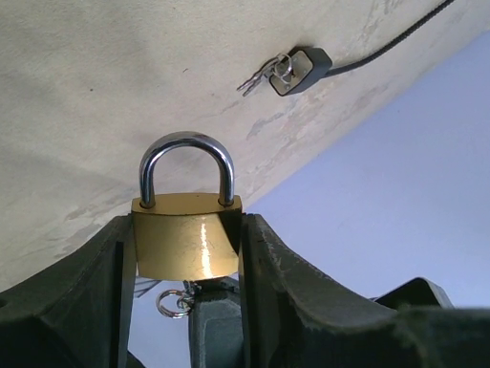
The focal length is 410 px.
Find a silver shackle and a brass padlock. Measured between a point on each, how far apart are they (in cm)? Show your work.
Silver shackle: pixel (181, 139), depth: about 12.4 cm
Brass padlock: pixel (184, 223), depth: about 13.4 cm
Gap in the image plane: about 2.7 cm
Depth gap = 13.4 - 12.4 = 1.0 cm
Straight-line distance = sqrt(gap in the image plane^2 + depth gap^2) = sqrt(2.7^2 + 1.0^2) = 2.9 cm
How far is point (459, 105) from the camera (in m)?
0.708
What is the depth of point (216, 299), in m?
0.162
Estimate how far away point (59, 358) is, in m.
0.073
